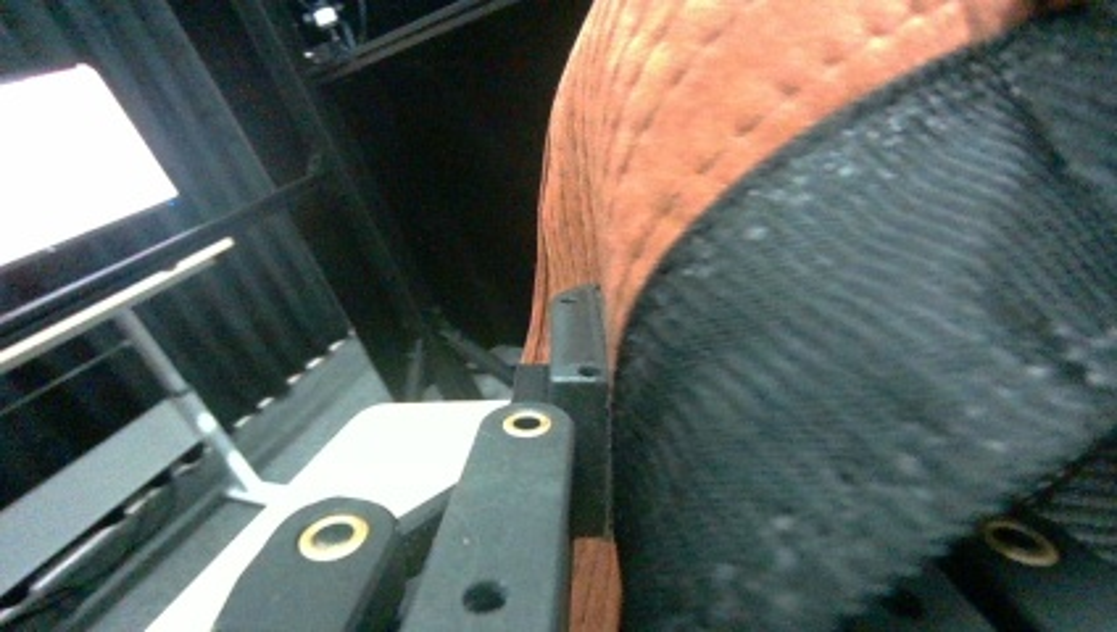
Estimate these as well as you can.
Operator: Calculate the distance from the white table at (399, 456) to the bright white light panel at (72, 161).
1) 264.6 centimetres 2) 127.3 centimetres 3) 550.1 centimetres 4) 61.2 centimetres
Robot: 2
